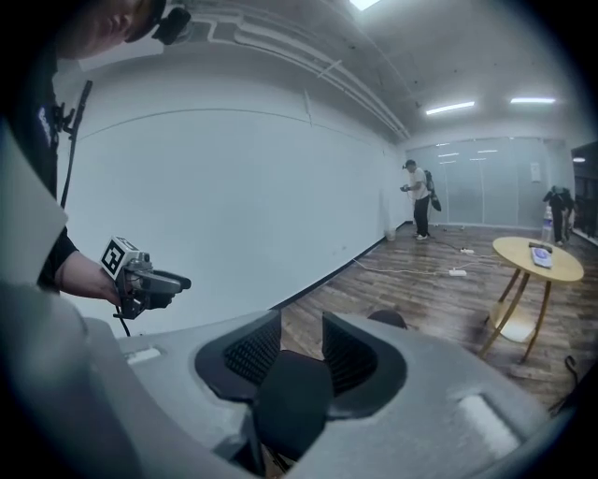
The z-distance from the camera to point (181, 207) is 0.87m.
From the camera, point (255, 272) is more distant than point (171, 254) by 0.39m.
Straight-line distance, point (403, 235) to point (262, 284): 3.09m.
